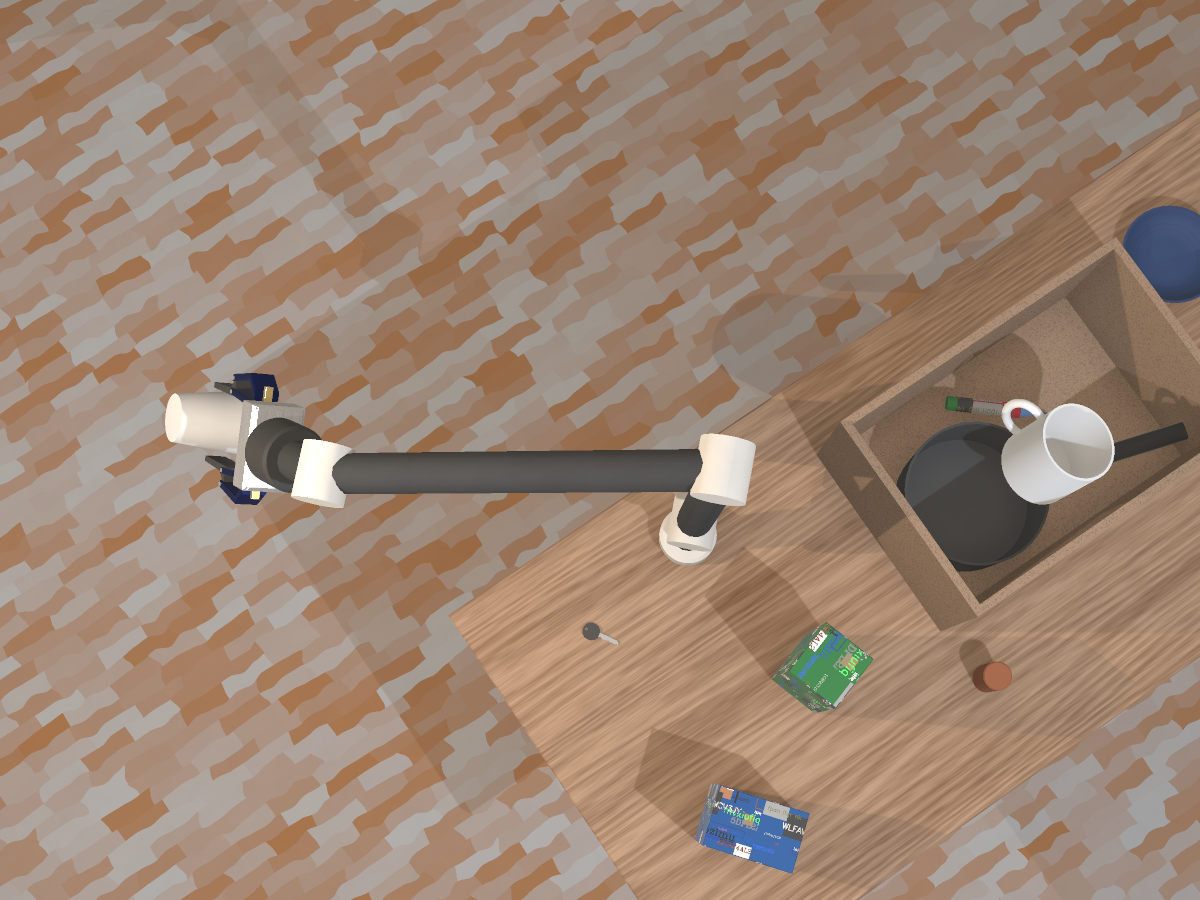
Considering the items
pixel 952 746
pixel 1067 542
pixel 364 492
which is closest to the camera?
pixel 364 492

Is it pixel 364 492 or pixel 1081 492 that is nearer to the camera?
pixel 364 492

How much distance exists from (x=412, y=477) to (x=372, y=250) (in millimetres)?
1518

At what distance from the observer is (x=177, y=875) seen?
3028mm

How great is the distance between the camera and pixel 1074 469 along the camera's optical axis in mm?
2130

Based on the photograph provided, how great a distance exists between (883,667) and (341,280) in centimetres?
138.4

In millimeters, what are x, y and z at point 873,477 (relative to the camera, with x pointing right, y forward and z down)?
(305, 2050, 31)

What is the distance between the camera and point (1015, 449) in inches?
82.32

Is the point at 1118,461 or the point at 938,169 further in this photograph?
the point at 938,169

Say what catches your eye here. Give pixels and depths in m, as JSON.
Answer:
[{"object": "box", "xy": [822, 669], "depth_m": 2.010}, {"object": "bowl", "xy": [1167, 251], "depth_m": 2.292}]

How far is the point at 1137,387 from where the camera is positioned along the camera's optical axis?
224.7 centimetres

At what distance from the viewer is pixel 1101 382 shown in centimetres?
226.5

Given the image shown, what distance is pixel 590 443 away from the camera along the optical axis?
10.342ft

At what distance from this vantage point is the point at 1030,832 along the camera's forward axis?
304.5cm

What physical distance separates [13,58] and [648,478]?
6.669 ft

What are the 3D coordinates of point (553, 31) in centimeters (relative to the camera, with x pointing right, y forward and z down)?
(-8.3, 327.7, -74.6)

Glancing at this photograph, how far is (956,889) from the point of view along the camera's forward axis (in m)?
3.029

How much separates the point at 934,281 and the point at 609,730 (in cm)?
131.8
